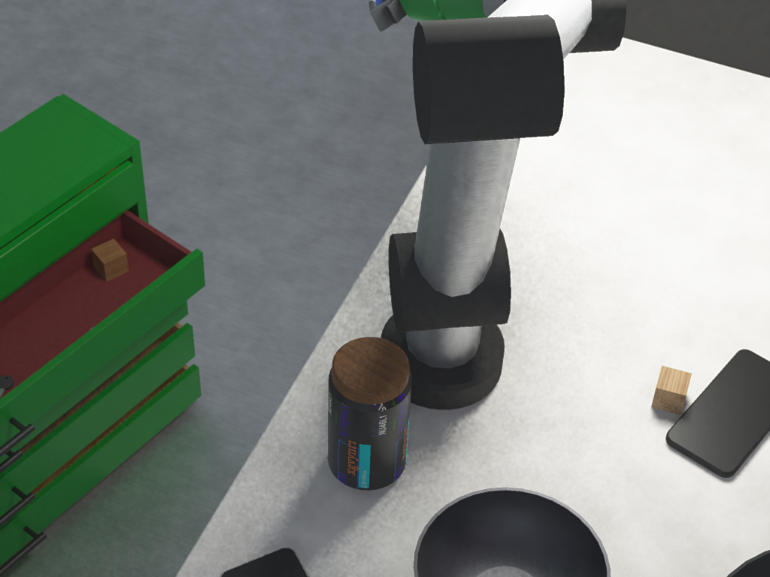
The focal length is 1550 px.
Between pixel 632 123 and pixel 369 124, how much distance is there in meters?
1.29

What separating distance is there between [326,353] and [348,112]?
1.57 metres

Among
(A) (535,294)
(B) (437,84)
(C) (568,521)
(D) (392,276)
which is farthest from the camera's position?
(A) (535,294)

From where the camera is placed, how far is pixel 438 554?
4.324 feet

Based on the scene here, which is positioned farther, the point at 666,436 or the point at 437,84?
the point at 666,436

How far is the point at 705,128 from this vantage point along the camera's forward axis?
1748 mm

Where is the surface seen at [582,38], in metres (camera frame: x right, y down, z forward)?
(0.177, -0.224, 1.387)

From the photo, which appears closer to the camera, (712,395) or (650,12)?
(712,395)

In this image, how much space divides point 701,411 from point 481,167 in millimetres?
402

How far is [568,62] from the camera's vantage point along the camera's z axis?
5.973 ft

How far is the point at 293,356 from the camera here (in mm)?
2584

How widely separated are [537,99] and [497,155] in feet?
0.26

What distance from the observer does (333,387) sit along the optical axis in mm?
1316

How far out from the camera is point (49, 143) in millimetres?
2207

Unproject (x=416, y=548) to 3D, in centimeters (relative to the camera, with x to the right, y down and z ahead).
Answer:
(2.6, 21.7, 128.8)

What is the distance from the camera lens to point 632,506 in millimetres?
1388

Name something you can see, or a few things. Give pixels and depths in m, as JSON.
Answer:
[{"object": "jar", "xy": [368, 413], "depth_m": 1.303}, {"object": "phone", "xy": [726, 416], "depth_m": 1.451}]

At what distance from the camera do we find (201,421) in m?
2.48
